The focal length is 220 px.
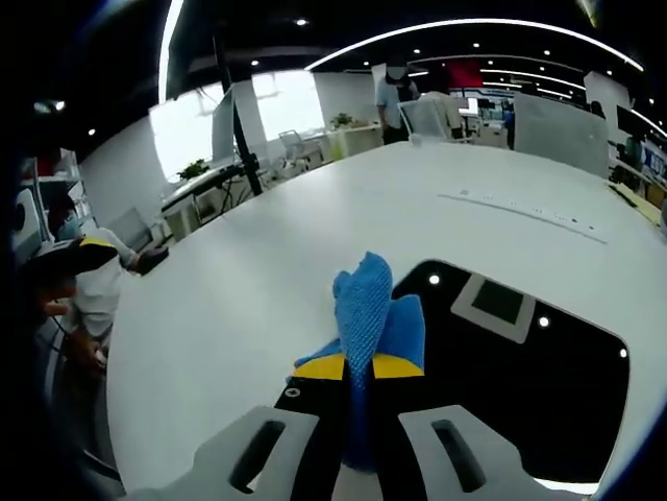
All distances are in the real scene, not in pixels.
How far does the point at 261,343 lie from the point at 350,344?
0.10 meters

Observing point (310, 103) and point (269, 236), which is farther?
point (310, 103)

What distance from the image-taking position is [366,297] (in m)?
0.12

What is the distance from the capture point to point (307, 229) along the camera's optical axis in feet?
1.02

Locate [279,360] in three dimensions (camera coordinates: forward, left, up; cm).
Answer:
(14.4, 4.9, -7.7)

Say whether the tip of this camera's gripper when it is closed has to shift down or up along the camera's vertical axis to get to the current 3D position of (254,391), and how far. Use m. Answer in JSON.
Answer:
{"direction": "down", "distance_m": 0.040}

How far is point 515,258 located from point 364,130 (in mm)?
3879

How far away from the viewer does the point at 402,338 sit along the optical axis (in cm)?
11.1

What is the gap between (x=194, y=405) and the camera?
111 mm

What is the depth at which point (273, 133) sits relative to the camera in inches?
154.20

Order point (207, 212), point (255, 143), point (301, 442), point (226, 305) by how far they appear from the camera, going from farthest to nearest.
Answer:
point (255, 143) > point (207, 212) > point (226, 305) > point (301, 442)

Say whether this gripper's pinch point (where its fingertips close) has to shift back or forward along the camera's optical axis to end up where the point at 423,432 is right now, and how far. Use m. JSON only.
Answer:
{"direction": "back", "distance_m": 0.084}

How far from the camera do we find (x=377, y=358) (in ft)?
0.32

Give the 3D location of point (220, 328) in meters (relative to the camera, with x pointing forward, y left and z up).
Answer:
(0.180, 0.122, -0.070)

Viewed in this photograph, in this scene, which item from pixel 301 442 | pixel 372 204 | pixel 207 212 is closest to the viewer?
pixel 301 442

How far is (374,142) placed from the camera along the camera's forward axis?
11.786ft

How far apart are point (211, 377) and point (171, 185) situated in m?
2.87

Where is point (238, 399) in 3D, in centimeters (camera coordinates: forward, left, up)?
(11.8, 7.7, -10.2)

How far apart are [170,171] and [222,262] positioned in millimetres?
4086

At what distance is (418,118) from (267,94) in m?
3.81

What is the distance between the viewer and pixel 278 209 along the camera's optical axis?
16.51 inches

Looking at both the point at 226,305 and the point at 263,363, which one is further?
the point at 226,305

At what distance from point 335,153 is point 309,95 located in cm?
209.7

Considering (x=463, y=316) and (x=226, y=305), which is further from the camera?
(x=226, y=305)

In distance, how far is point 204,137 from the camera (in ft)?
9.72

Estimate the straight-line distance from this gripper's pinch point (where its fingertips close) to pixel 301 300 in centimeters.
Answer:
8.5

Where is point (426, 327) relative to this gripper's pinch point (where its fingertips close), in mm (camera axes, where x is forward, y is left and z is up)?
(11, -44, 6)
